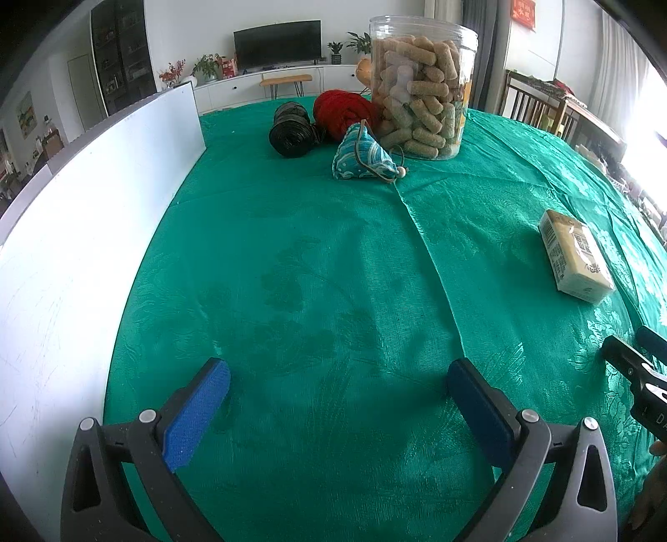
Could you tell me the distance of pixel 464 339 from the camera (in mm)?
110

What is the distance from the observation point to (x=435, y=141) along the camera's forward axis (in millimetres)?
200

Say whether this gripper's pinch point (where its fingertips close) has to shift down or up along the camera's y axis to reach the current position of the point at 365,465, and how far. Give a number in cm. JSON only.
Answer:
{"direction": "down", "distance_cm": 3.4}

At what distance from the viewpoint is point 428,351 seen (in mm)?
108

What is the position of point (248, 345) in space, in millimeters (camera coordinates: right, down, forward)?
(-40, 27, 111)

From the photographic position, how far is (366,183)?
0.18 meters

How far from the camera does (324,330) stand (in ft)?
0.38

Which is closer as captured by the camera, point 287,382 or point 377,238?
point 287,382

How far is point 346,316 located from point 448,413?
0.210ft

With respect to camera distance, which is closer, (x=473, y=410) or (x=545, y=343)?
(x=473, y=410)

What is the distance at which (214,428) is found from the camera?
8.7 cm

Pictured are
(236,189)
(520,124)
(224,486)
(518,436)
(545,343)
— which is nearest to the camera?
(518,436)

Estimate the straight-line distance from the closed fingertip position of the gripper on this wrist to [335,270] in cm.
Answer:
4.3

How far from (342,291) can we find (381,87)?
20.3 cm

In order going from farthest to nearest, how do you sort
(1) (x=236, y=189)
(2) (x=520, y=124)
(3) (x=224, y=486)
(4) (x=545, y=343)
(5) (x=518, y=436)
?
1. (2) (x=520, y=124)
2. (1) (x=236, y=189)
3. (4) (x=545, y=343)
4. (3) (x=224, y=486)
5. (5) (x=518, y=436)

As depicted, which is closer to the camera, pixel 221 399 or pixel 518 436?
pixel 518 436

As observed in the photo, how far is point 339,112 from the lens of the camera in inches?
7.72

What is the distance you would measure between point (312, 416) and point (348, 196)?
142 mm

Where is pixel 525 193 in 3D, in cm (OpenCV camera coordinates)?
(18.9, -9.3, 19.4)

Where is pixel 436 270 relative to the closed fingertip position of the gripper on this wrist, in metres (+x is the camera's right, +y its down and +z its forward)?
(0.055, -0.043, 0.004)

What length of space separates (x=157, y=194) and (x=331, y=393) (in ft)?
0.65

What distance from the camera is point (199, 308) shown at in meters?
0.12

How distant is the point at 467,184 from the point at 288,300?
180 mm

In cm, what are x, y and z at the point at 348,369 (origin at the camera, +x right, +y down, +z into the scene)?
(0.5, 3.5, 10.4)

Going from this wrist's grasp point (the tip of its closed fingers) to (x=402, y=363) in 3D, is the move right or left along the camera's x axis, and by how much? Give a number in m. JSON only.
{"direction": "right", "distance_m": 0.028}

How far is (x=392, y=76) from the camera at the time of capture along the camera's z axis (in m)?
0.17

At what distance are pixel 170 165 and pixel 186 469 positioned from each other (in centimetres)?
23.1
